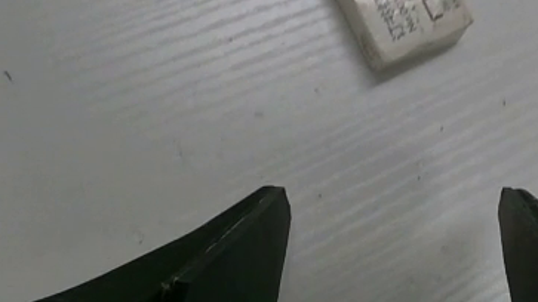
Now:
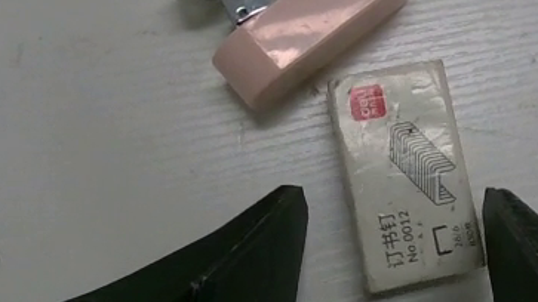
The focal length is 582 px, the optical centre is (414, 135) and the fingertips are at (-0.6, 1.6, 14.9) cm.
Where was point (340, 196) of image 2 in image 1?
out of view
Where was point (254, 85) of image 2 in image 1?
out of view
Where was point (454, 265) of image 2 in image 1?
[448, 26]
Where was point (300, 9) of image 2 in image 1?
out of view
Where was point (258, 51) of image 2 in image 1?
out of view
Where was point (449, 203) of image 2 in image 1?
out of view
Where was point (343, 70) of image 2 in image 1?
out of view
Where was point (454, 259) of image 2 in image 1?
[446, 21]
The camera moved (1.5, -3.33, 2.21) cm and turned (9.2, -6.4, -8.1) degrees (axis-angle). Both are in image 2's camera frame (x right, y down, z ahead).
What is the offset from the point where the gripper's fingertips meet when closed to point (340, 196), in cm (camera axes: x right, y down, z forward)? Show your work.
Match in image 1: out of view, so can't triangulate
Estimated depth ≈ 15.5 cm
Right of the camera = (x - centre x) × depth / focal length = (340 - 414) × 15.5 / 582 = -2.0 cm
Down from the camera = (y - centre y) × depth / focal length = (196 - 135) × 15.5 / 582 = 1.6 cm
From the fingertips = (right, down, depth) - fingertips = (-2.0, 1.6, 15.5) - (-0.6, 1.6, 14.9) = (-1.4, 0.0, 0.6) cm
Between the fingers? yes
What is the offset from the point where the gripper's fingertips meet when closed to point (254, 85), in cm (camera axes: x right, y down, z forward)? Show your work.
Match in image 1: out of view, so can't triangulate
Estimated depth ≈ 13.6 cm
Right of the camera = (x - centre x) × depth / focal length = (254 - 414) × 13.6 / 582 = -3.7 cm
Down from the camera = (y - centre y) × depth / focal length = (85 - 135) × 13.6 / 582 = -1.2 cm
From the fingertips = (right, down, depth) - fingertips = (-3.7, -1.2, 13.6) - (-0.6, 1.6, 14.9) = (-3.1, -2.8, -1.3) cm
Between the fingers? no
